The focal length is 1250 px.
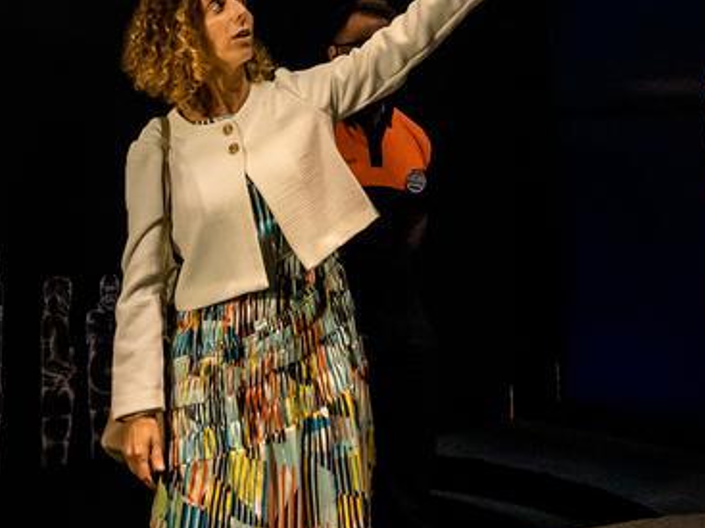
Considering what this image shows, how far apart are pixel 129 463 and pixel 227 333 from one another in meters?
0.36

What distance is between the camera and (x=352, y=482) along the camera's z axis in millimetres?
2685

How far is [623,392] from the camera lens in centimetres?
500

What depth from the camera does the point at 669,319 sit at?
4.83 metres

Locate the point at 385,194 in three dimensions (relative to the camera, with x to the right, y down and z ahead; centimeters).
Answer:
(9, -21, 383)

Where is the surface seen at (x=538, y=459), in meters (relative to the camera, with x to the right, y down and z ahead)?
(0.63, 0.67, 4.52)

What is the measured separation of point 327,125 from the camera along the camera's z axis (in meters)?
2.70

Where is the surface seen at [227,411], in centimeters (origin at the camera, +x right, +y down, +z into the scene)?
(-27, 31, 263)

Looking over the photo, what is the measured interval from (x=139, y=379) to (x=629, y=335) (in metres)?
2.73

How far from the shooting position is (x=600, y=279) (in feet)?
16.5

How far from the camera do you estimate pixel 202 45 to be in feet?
8.76

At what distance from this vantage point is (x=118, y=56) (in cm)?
361

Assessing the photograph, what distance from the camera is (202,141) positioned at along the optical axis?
2.66 m

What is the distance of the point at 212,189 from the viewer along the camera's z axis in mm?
2622
